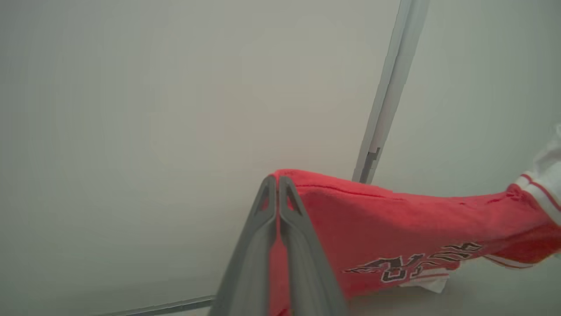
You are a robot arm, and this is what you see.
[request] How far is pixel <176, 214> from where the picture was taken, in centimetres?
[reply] 39 cm
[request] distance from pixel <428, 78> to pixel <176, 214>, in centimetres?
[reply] 56 cm
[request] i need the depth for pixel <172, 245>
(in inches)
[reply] 17 in
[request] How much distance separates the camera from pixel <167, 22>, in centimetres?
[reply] 27 cm
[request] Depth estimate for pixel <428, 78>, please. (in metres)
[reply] 0.43 m
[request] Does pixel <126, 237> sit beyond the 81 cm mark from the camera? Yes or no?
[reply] No
